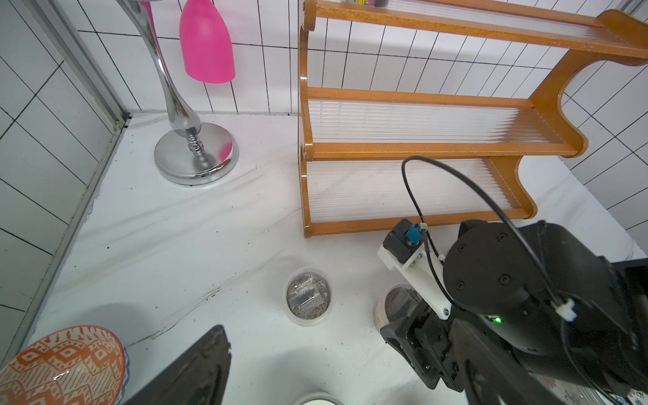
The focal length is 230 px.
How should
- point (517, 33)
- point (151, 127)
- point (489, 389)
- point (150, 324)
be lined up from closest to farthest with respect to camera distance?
point (489, 389) < point (517, 33) < point (150, 324) < point (151, 127)

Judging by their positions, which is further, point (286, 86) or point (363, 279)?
point (286, 86)

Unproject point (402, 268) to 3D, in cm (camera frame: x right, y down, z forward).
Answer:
(6.5, 5.9, 22.3)

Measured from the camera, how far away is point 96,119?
1.529 feet

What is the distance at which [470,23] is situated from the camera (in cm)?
25.5

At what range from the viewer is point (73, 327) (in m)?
0.271

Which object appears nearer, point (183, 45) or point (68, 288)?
point (68, 288)

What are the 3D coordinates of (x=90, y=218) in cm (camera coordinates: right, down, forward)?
(-38.3, 2.1, 35.5)

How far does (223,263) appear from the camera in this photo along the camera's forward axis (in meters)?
0.352

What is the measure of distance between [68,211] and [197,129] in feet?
0.751

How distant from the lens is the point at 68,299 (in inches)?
11.74

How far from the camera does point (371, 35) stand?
498 mm

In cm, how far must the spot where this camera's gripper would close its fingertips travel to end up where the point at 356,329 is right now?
27.1

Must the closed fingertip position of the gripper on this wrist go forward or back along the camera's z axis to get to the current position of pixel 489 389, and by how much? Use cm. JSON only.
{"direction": "back", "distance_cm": 2.3}

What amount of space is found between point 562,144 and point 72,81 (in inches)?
35.10

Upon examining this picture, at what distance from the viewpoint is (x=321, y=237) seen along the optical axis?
40.1 centimetres

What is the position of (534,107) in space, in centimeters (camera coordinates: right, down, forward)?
(39.6, -18.1, 45.4)

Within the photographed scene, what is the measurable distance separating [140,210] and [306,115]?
31.4 centimetres

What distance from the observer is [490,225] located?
0.163 m

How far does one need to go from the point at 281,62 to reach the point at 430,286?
506 mm

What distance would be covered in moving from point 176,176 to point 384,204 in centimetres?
39.5

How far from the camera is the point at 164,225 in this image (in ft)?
1.204

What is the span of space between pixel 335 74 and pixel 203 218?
16.54 inches

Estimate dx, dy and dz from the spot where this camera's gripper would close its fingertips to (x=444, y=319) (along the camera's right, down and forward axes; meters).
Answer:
(0.101, 0.050, 0.116)

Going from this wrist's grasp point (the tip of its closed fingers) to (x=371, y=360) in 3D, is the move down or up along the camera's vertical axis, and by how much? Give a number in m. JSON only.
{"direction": "down", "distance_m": 0.154}

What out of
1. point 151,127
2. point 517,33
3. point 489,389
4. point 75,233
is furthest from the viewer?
point 151,127

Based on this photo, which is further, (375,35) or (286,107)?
(286,107)
